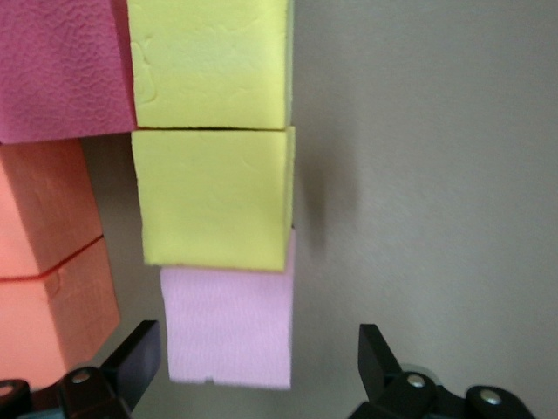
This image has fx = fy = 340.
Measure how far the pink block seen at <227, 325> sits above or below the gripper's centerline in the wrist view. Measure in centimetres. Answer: up: 0.8
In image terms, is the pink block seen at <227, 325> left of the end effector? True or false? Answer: True.
